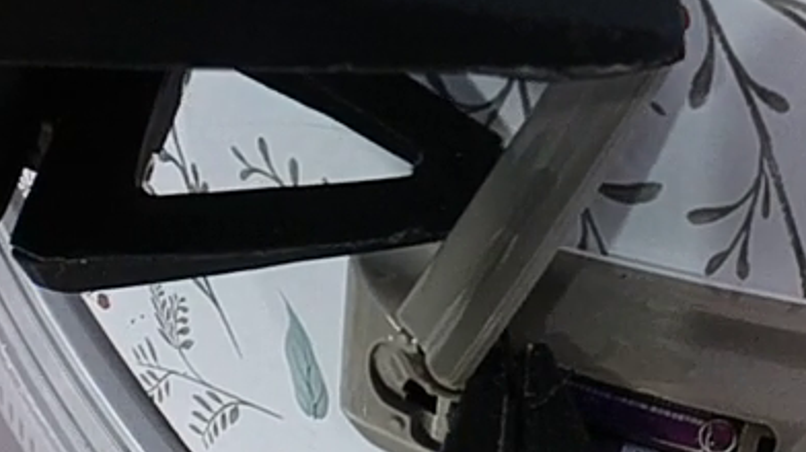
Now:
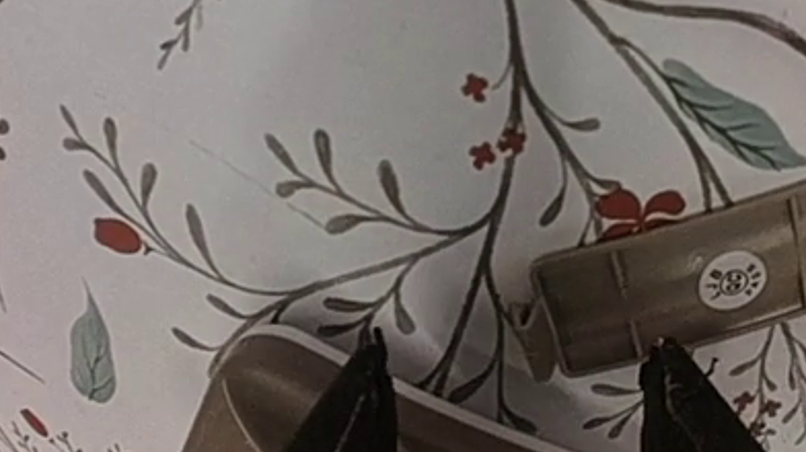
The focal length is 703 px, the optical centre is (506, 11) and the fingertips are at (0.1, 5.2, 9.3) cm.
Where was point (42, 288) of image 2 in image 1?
[257, 317]
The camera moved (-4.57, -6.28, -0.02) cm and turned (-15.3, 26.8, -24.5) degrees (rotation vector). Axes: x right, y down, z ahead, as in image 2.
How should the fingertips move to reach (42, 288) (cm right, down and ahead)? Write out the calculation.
Same point in image 1: (257, 317)
Lens distortion: too large to triangulate
Depth by eye: about 11.3 cm
Right of the camera: about -9.4 cm
Down from the camera: about 5.6 cm
From the fingertips = (right, down, depth) - fingertips = (-9.4, 5.6, 11.3) - (0.1, 5.2, 9.3) = (-9.5, 0.4, 2.0) cm
If I closed now, would that point be between the fingertips? no
